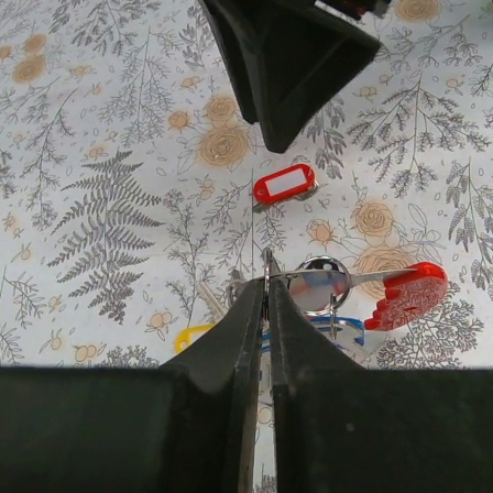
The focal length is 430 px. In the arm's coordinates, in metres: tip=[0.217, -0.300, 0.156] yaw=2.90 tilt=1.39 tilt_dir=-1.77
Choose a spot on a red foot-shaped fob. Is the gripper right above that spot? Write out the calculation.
Red foot-shaped fob: at (412, 294)
Going straight down, the gripper lands at: (312, 370)
Offset right in the picture ≈ 0.054 m
Offset up in the picture ≈ 0.009 m
Picture right, in the arm's axes = (cos(yaw), sin(yaw)) = (cos(2.90), sin(2.90)) = (-0.971, 0.239)
Picture up, in the arm's axes = (-sin(yaw), cos(yaw)) = (-0.239, -0.971)
Move = offset right × picture right + offset up × picture up = 0.054 × (-0.971, 0.239) + 0.009 × (-0.239, -0.971) = (-0.055, 0.004) m
Target = tip + move = (0.217, -0.300) + (-0.055, 0.004) = (0.162, -0.296) m
Distance to move = √((-0.055)² + 0.004²) = 0.055 m
Lined up (within 0.02 m)? 0.055 ≥ 0.02, so no
